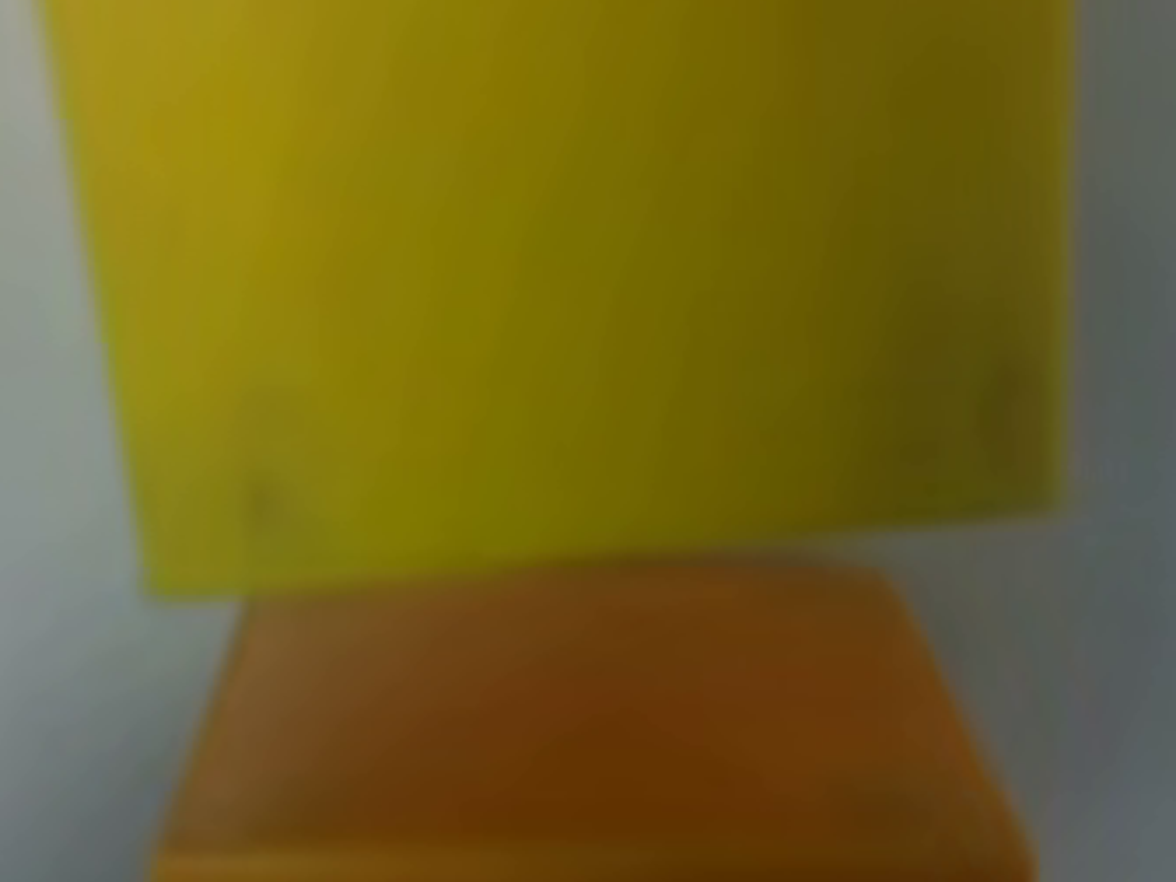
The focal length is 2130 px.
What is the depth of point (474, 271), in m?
0.10
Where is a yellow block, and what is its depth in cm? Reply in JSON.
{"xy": [561, 54], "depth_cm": 9.2}
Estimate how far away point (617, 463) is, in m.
0.10
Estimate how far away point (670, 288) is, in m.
0.10
